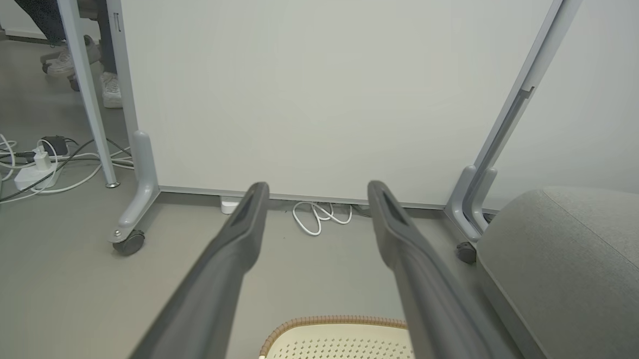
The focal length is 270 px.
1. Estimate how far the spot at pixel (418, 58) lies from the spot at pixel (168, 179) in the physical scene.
About 0.749 m apart.
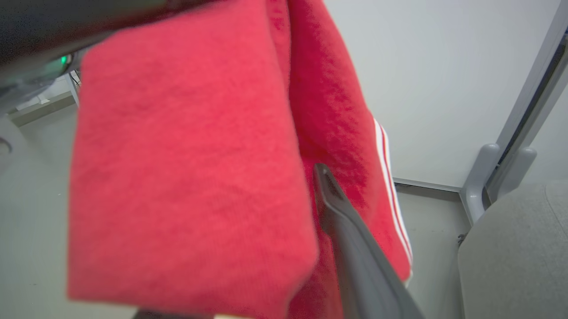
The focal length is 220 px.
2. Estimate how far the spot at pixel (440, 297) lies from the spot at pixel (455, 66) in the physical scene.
About 0.531 m apart.
